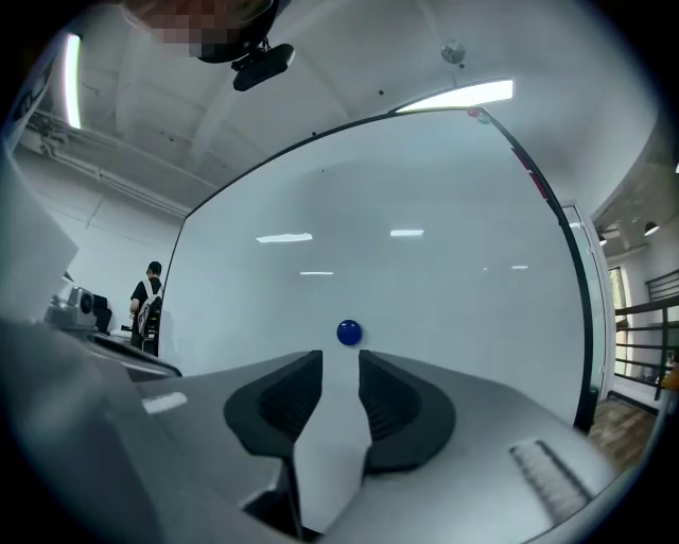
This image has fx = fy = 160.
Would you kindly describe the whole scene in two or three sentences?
A wide-angle view looks past a gripper with black fingertips towards a large whiteboard with a round blue object on it. A person wearing a light-coloured backpack stands to the left, and a railing and wooden floor can be seen on the right. The room has a white ceiling with bright lights, some of which reflect on the board.
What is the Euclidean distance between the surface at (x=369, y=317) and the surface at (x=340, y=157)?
Roughly 11.7 in.
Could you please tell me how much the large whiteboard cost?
I can't tell from the photo.
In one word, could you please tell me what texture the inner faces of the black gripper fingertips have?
Ridged
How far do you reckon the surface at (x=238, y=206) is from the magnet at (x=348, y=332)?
Straight line: 16.5 in.
